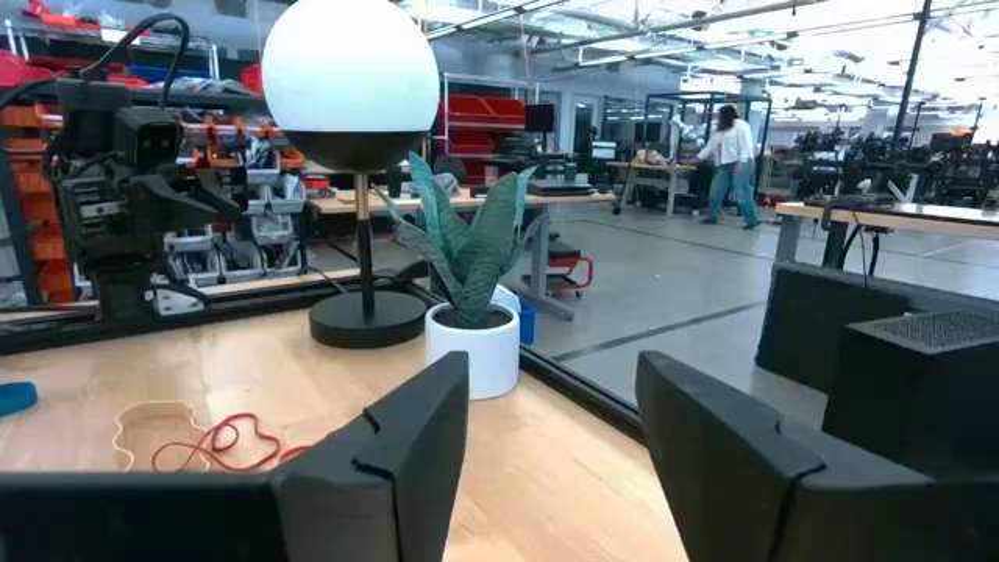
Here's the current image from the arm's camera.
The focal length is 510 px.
### Figure out whether the potted plant lies left or right of the hand. Answer in JSON.
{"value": "left"}

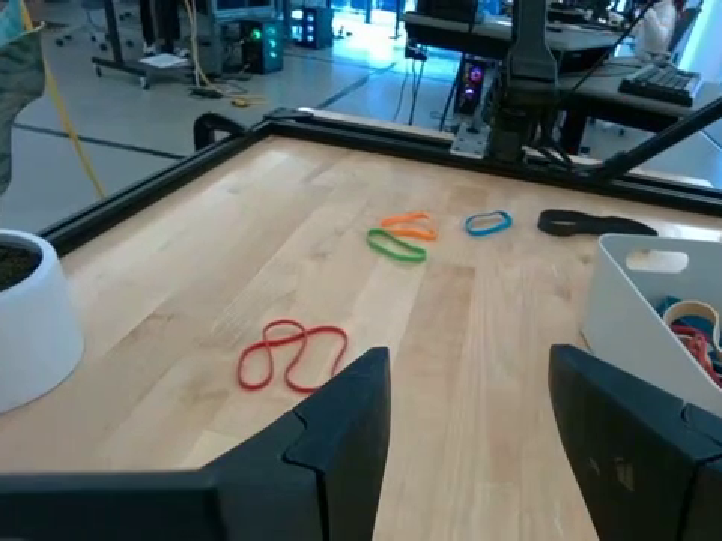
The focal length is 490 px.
### Figure out whether the potted plant lies left or right of the hand. Answer in JSON.
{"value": "left"}

